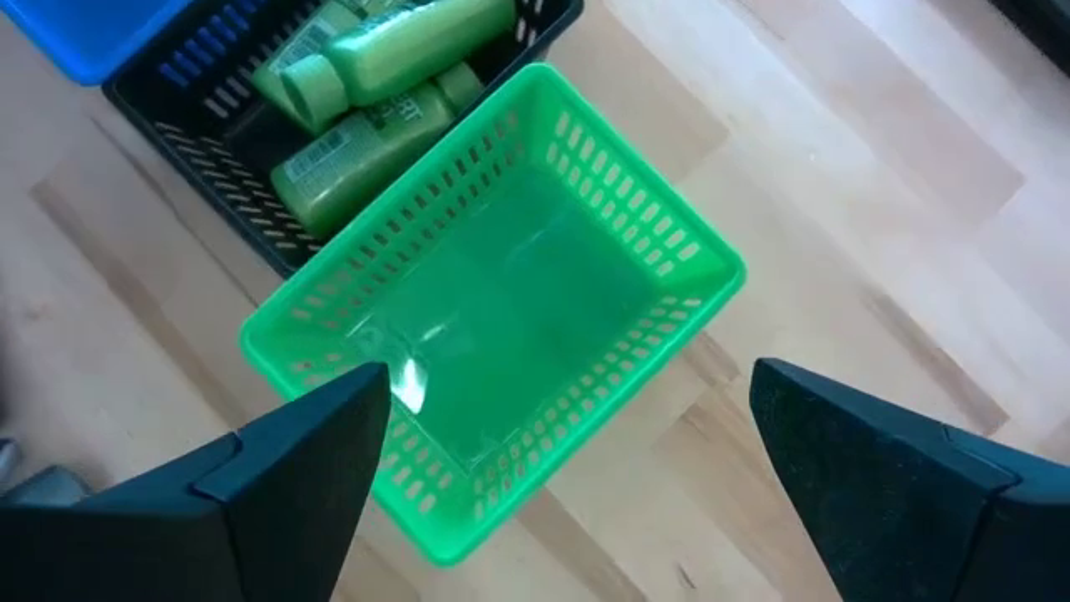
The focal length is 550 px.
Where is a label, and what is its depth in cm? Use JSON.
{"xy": [303, 40], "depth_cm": 22.6}
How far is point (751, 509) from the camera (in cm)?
24.2
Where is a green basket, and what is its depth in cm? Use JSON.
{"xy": [529, 273], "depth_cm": 24.9}
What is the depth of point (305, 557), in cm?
7.5
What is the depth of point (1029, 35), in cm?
26.4
